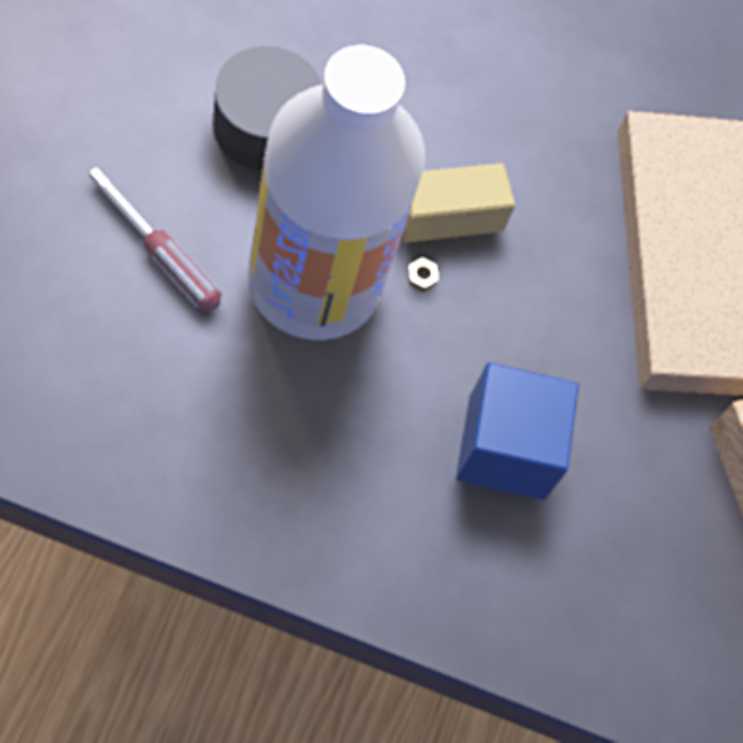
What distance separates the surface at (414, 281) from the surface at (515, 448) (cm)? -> 10.9
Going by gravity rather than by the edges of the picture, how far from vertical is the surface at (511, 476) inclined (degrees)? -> 0
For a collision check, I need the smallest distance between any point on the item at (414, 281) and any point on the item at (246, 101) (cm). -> 7.9
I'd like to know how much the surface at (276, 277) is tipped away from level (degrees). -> 90
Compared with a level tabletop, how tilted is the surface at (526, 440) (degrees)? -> 0
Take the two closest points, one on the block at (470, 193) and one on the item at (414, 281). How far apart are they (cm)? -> 1.3
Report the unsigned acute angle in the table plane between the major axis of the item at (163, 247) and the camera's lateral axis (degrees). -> 48
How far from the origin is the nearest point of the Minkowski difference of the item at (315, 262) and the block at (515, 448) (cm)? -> 6.0
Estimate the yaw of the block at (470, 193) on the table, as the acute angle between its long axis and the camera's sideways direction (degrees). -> 12
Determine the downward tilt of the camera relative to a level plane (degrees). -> 65
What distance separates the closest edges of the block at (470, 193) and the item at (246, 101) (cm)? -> 4.8
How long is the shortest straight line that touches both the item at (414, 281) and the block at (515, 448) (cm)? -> 5.7
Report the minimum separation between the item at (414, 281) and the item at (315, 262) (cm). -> 1.3
